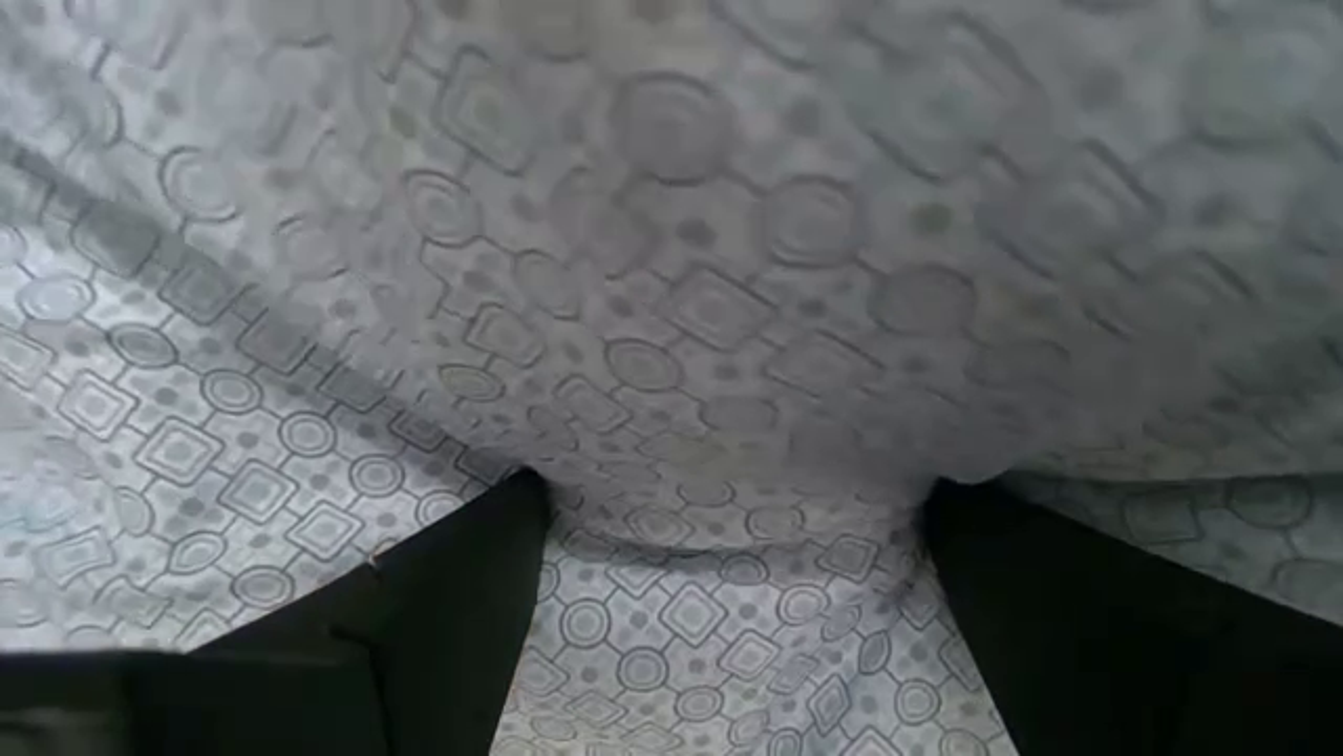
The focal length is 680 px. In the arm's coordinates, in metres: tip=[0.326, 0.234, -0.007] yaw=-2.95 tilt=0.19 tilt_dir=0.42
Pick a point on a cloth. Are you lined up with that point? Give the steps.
Cloth: at (748, 259)
Where the gripper would land: (745, 496)
Gap right in the image: about 0.000 m
Gap up in the image: about 0.044 m
Image right, in the arm's axes = (cos(yaw), sin(yaw)) = (cos(-2.95), sin(-2.95)) = (-0.982, -0.190)
Image up, in the arm's axes = (-sin(yaw), cos(yaw)) = (0.190, -0.982)
Move = gap right * image right + gap up * image up = 0.000 * (-0.982, -0.190) + 0.044 * (0.190, -0.982) = (0.008, -0.043) m
Target = tip + move = (0.326, 0.234) + (0.008, -0.043) = (0.334, 0.191) m
Distance to move = sqrt(0.008^2 + (-0.043)^2) = 0.044 m
Lined up (within 0.02 m)? 0.044 >= 0.02, so no
